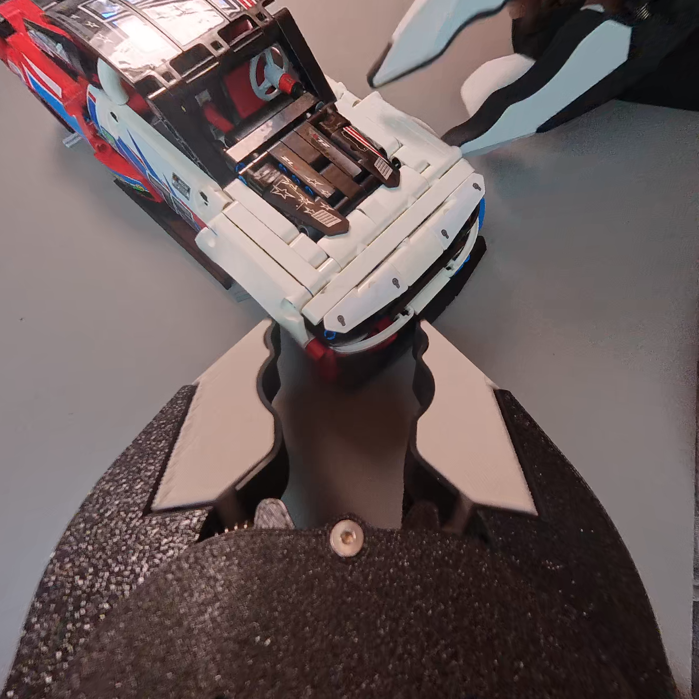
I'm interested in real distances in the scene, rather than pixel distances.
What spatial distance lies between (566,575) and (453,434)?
1.28 inches

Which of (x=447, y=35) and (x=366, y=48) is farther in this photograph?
(x=366, y=48)

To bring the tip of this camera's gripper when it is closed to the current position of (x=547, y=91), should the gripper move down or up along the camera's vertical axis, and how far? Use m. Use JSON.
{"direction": "up", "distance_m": 0.106}

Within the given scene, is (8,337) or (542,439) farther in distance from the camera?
(8,337)

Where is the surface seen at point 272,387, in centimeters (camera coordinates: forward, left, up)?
(11.0, 2.9, -1.4)

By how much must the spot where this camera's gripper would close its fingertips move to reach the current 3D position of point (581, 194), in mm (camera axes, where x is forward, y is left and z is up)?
(32, -146, 83)

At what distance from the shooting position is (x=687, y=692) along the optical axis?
0.394 feet

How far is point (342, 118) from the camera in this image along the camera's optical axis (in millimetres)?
133

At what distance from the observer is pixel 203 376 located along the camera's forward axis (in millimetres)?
95

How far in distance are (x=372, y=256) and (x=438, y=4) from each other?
0.308ft

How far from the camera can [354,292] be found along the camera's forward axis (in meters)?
0.115

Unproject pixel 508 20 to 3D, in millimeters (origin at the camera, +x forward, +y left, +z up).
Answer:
(223, -121, 250)

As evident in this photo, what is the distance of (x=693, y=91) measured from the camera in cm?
19.5

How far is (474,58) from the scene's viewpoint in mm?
213

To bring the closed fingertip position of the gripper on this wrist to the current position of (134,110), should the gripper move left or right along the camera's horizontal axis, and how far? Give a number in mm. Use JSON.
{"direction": "left", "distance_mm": 95}

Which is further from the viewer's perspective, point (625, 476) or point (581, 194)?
point (581, 194)

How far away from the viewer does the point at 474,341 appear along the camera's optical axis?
0.159 metres

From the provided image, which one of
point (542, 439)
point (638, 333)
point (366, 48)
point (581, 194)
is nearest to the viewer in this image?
point (542, 439)

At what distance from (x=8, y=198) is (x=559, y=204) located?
1.100 feet

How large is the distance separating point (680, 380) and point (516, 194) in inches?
5.38

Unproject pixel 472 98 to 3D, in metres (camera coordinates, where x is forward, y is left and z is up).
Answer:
(0.166, -0.069, 0.142)

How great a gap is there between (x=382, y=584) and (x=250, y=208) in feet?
0.428

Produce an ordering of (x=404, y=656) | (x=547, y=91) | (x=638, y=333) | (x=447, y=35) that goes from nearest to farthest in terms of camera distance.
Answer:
1. (x=404, y=656)
2. (x=447, y=35)
3. (x=547, y=91)
4. (x=638, y=333)

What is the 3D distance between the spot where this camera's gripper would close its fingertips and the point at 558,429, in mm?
119

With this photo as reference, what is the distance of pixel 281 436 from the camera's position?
77mm

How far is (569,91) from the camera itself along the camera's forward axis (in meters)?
0.139

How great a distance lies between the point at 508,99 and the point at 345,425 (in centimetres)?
17.5
